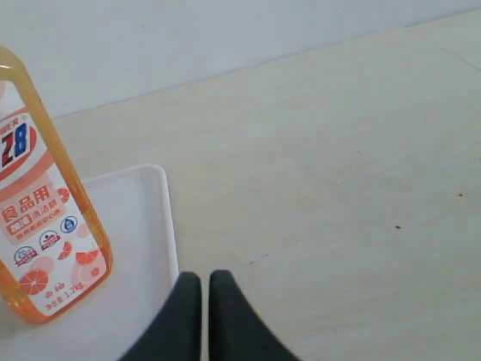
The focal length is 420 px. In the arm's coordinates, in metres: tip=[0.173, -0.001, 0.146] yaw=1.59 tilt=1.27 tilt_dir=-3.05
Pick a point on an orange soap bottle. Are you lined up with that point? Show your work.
Orange soap bottle: pixel (15, 189)
Spot straight below the gripper: below the picture
Offset right in the picture ≈ -0.142 m
Offset up in the picture ≈ 0.152 m
Picture right, in the arm's axes = (cos(yaw), sin(yaw)) = (cos(1.59), sin(1.59)) = (-0.019, 1.000)
Picture up, in the arm's axes = (-sin(yaw), cos(yaw)) = (-1.000, -0.019)
Move = offset right × picture right + offset up × picture up = -0.142 × (-0.019, 1.000) + 0.152 × (-1.000, -0.019) = (-0.149, -0.145) m
New position = tip + move = (0.173, -0.001) + (-0.149, -0.145) = (0.024, -0.146) m
Distance to move = √((-0.149)² + (-0.145)²) = 0.208 m
Lined up (within 0.02 m)? 0.208 ≥ 0.02, so no
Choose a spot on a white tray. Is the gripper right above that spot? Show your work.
White tray: pixel (134, 224)
Spot straight below the gripper: below the picture
Offset right in the picture ≈ -0.108 m
Offset up in the picture ≈ 0.237 m
Picture right, in the arm's axes = (cos(yaw), sin(yaw)) = (cos(1.59), sin(1.59)) = (-0.019, 1.000)
Picture up, in the arm's axes = (-sin(yaw), cos(yaw)) = (-1.000, -0.019)
Move = offset right × picture right + offset up × picture up = -0.108 × (-0.019, 1.000) + 0.237 × (-1.000, -0.019) = (-0.235, -0.113) m
New position = tip + move = (0.173, -0.001) + (-0.235, -0.113) = (-0.062, -0.114) m
Distance to move = √((-0.235)² + (-0.113)²) = 0.261 m
Lined up (within 0.02 m)? 0.261 ≥ 0.02, so no
